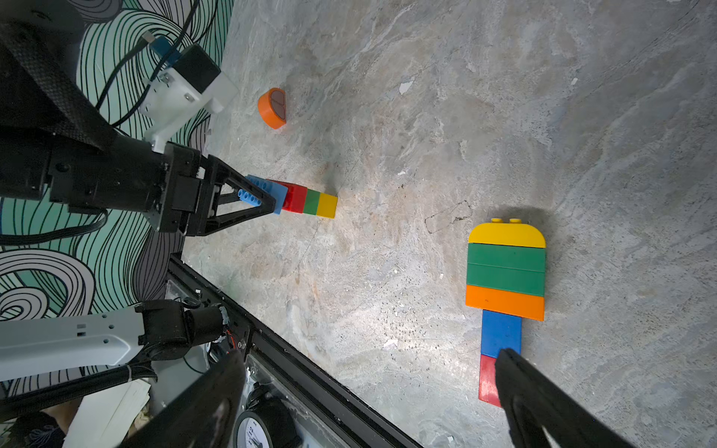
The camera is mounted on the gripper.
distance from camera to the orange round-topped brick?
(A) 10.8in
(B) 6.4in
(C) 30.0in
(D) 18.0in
(D)

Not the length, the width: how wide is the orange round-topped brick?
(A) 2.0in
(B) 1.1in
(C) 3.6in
(A)

